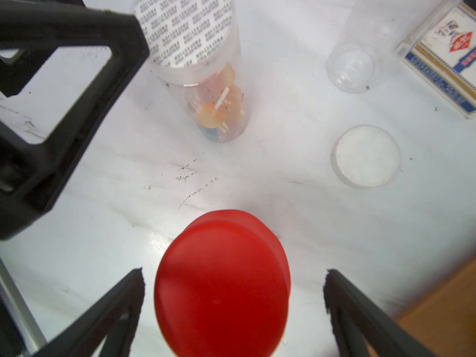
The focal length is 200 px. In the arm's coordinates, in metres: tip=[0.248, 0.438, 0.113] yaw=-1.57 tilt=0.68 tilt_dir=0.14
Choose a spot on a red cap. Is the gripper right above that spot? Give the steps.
Red cap: at (222, 290)
Where the gripper would land: (235, 284)
Error right in the image ~ -0.006 m
Error up in the image ~ -0.001 m
Image right, in the arm's axes = (cos(yaw), sin(yaw)) = (cos(-1.57), sin(-1.57)) = (0.001, -1.000)
Image up, in the arm's axes = (-sin(yaw), cos(yaw)) = (1.000, 0.001)
Move = error right * image right + error up * image up = -0.006 * (0.001, -1.000) + (-0.001) * (1.000, 0.001) = (-0.001, 0.006) m
Goal = tip + move = (0.248, 0.438) + (-0.001, 0.006) = (0.247, 0.444) m
Length of the move = sqrt((-0.001)**2 + 0.006**2) = 0.006 m
Lined up (within 0.02 m)? 0.006 < 0.02, so yes
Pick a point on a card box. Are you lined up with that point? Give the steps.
Card box: at (461, 53)
Where the gripper would land: (235, 284)
Error right in the image ~ 0.196 m
Error up in the image ~ 0.165 m
Image right, in the arm's axes = (cos(yaw), sin(yaw)) = (cos(-1.57), sin(-1.57)) = (0.001, -1.000)
Image up, in the arm's axes = (-sin(yaw), cos(yaw)) = (1.000, 0.001)
Move = error right * image right + error up * image up = 0.196 * (0.001, -1.000) + 0.165 * (1.000, 0.001) = (0.165, -0.196) m
Goal = tip + move = (0.248, 0.438) + (0.165, -0.196) = (0.413, 0.242) m
Length of the move = sqrt(0.165**2 + (-0.196)**2) = 0.256 m
Lined up (within 0.02 m)? 0.256 >= 0.02, so no
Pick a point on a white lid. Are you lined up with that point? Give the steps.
White lid: at (366, 156)
Where the gripper would land: (235, 284)
Error right in the image ~ 0.110 m
Error up in the image ~ 0.081 m
Image right, in the arm's axes = (cos(yaw), sin(yaw)) = (cos(-1.57), sin(-1.57)) = (0.001, -1.000)
Image up, in the arm's axes = (-sin(yaw), cos(yaw)) = (1.000, 0.001)
Move = error right * image right + error up * image up = 0.110 * (0.001, -1.000) + 0.081 * (1.000, 0.001) = (0.081, -0.110) m
Goal = tip + move = (0.248, 0.438) + (0.081, -0.110) = (0.329, 0.328) m
Length of the move = sqrt(0.081**2 + (-0.110)**2) = 0.137 m
Lined up (within 0.02 m)? 0.137 >= 0.02, so no
